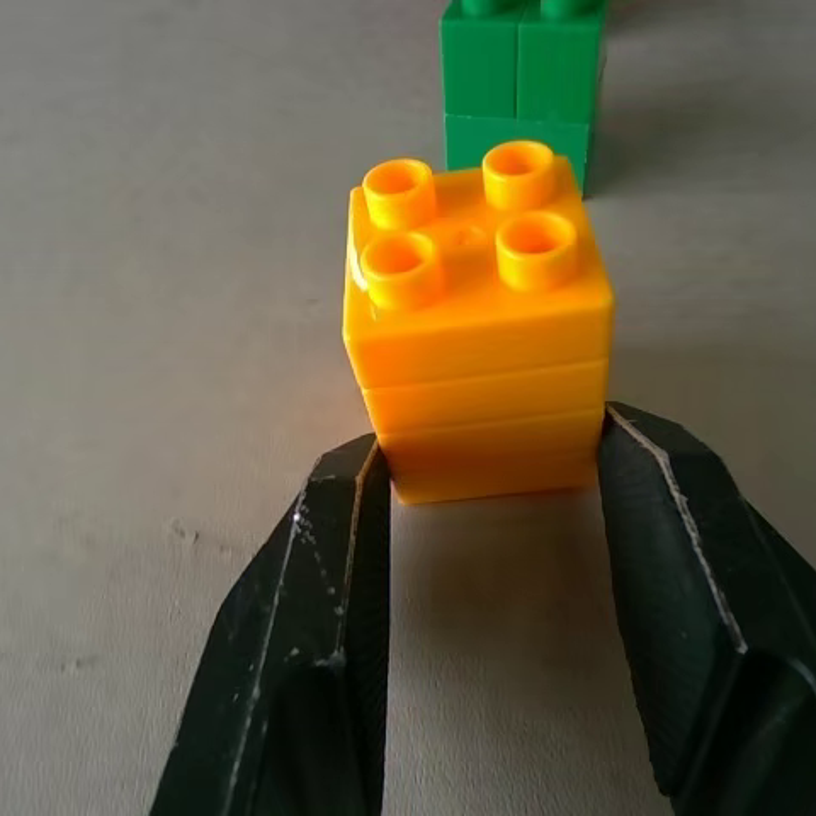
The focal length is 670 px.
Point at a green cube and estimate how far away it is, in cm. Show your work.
Pixel: (561, 60)
Opposite edges: (519, 58), (602, 62)
Size in pixels = sqrt((602 - 519)^2 + (62 - 58)^2) = 83 px
True size: about 1.6 cm
Depth = focal length * true size / size in pixels = 670 * 1.6 / 83 = 12.9 cm
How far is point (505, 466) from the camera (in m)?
0.09
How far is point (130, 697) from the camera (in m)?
0.09
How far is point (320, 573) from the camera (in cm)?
6.6
